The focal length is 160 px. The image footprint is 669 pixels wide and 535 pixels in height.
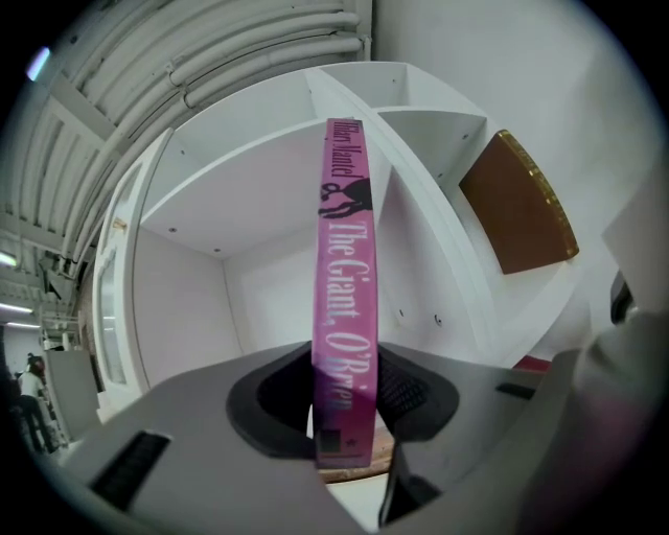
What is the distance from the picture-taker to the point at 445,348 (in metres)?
0.153

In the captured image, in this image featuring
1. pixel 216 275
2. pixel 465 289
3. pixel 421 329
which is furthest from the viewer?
pixel 216 275

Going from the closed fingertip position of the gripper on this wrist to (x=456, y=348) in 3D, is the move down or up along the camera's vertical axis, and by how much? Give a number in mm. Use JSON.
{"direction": "down", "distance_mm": 33}

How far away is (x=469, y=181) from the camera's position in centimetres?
24.7

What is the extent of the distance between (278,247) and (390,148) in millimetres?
324

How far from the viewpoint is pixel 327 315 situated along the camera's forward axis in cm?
9.2

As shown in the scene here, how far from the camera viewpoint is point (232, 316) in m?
0.354

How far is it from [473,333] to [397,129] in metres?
0.287

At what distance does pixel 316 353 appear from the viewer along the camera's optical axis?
8.4cm

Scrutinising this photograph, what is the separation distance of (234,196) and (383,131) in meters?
0.238

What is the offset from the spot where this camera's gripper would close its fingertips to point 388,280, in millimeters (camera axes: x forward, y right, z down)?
(194, 94, -24)

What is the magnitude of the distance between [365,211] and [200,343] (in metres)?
0.362

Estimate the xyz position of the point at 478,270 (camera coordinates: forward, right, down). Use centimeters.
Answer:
(11.1, 12.3, 0.4)

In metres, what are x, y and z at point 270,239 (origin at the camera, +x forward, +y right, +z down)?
(0.384, -0.171, -0.067)

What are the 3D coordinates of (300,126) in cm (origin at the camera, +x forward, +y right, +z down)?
(16.1, -4.7, -17.8)

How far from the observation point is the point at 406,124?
0.610 ft

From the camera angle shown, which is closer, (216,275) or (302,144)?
(302,144)

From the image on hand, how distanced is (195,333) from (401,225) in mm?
392

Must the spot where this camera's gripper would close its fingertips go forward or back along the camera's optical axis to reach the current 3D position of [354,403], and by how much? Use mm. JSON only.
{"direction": "back", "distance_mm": 36}

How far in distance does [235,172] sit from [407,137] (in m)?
0.277

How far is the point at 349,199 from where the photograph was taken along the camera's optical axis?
4.18 inches

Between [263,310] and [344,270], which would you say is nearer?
[344,270]

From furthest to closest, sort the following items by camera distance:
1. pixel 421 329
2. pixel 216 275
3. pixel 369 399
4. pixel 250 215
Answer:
pixel 216 275 → pixel 250 215 → pixel 421 329 → pixel 369 399

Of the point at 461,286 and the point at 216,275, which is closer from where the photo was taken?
the point at 461,286

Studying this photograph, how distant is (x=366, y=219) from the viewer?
0.336 feet

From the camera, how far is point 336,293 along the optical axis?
0.311 ft

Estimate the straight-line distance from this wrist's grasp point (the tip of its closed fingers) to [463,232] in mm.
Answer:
135
